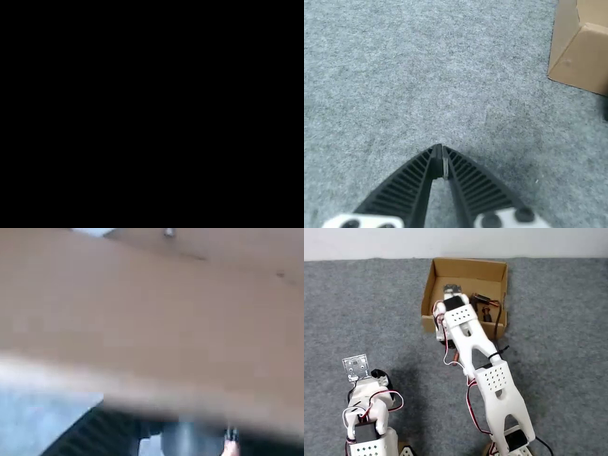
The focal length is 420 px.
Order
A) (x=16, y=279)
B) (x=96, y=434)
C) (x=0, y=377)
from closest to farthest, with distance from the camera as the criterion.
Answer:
(x=0, y=377)
(x=16, y=279)
(x=96, y=434)

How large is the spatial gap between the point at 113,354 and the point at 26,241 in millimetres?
49

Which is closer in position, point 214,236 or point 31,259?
point 31,259

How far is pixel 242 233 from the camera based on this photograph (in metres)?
0.111

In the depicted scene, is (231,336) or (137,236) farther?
(137,236)

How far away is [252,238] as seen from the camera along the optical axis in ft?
0.366

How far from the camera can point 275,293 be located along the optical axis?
9.9 cm

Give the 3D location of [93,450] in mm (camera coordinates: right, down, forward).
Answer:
(-13, 24, 99)

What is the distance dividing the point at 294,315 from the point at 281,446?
31 mm

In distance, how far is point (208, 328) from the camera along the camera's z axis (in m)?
0.077

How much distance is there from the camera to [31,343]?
0.214 feet

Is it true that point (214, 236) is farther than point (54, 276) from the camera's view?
Yes

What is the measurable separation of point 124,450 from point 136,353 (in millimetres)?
42

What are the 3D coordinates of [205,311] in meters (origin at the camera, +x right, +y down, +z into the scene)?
(0.010, -0.006, 0.083)

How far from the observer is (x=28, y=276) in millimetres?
85

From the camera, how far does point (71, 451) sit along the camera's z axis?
0.098 m

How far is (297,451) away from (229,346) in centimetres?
3.8

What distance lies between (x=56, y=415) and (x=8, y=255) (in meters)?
0.075

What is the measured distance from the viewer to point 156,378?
6.1cm

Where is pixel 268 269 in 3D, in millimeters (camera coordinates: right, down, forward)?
(32, -20, 114)

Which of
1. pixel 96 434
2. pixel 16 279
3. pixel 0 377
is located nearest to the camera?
pixel 0 377

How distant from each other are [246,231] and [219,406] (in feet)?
0.215

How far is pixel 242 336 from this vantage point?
0.076m
